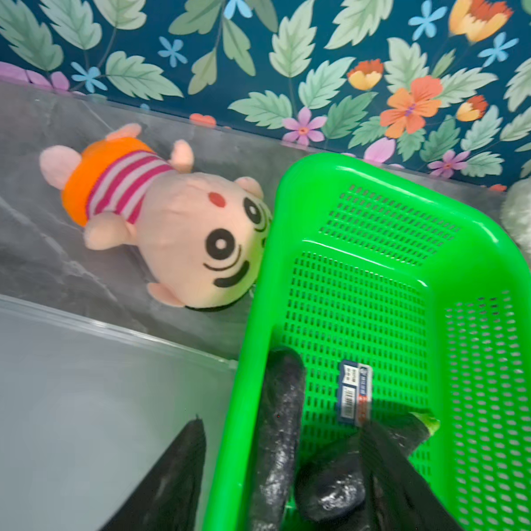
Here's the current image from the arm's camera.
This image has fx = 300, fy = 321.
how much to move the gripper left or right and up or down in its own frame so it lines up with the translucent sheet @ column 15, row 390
left by 19.9 centimeters and down by 8.5 centimeters

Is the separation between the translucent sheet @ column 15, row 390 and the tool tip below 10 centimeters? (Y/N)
N

